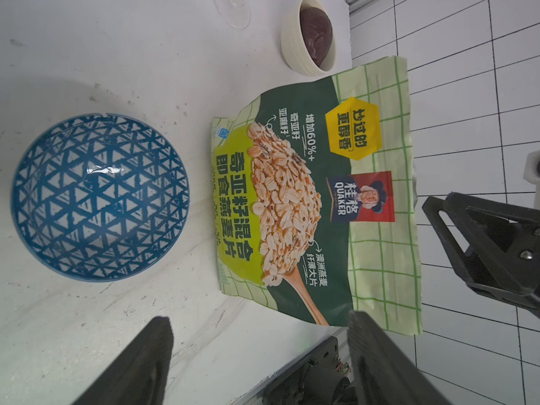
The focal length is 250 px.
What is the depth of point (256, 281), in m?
0.257
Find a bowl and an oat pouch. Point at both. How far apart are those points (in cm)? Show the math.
Bowl: at (114, 222), depth ~ 19.2 cm
Oat pouch: at (316, 225), depth ~ 22.8 cm
Offset across the image ~ 16.5 cm
Depth offset = 22.8 - 19.2 = 3.6 cm
Straight-line distance = sqrt(offset across the image**2 + depth offset**2) = sqrt(16.5**2 + 3.6**2) = 16.9 cm
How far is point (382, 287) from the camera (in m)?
0.207
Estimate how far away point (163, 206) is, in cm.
22.2
